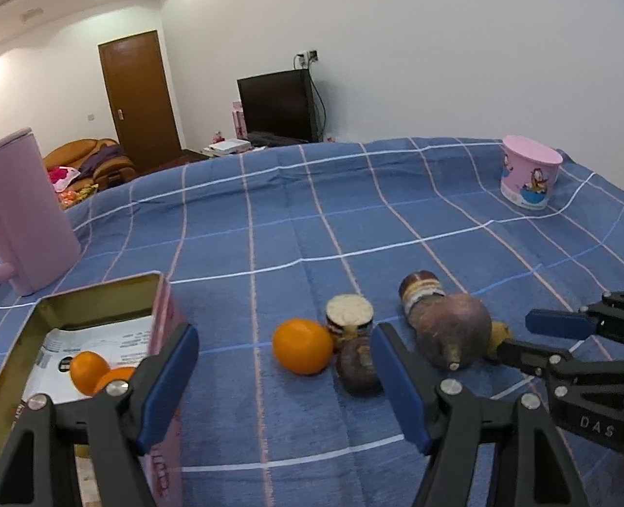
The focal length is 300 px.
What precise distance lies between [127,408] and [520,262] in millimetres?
323

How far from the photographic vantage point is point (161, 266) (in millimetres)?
302

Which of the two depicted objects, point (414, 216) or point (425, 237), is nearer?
point (425, 237)

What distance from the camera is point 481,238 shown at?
0.959 ft

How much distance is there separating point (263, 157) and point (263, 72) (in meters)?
1.886

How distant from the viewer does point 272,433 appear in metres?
0.149

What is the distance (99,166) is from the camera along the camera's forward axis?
253.5 centimetres

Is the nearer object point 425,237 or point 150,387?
point 150,387

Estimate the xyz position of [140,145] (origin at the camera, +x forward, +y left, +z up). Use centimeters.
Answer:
(350.3, 239.2, 153.3)

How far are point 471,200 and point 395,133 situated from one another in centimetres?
107.7

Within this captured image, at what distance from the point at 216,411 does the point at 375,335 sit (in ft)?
0.392

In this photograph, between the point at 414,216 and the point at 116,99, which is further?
the point at 116,99

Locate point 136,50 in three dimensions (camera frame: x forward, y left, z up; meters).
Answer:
(2.866, 2.340, 2.823)

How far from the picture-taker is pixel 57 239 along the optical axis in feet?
0.988

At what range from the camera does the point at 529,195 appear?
0.339 meters

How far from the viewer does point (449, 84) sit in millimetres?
967

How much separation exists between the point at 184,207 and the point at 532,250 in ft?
1.460

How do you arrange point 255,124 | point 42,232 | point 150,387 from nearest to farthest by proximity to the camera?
1. point 150,387
2. point 42,232
3. point 255,124

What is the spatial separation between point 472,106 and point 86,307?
4.188 feet

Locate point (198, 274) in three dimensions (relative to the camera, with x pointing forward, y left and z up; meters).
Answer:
(0.284, 0.114, -0.021)

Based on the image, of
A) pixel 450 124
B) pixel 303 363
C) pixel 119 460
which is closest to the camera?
pixel 119 460

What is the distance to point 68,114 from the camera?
2592mm

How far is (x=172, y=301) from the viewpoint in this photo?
0.688ft
